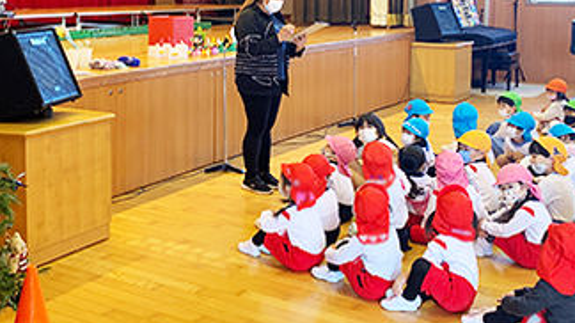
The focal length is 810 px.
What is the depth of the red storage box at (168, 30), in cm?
592.2
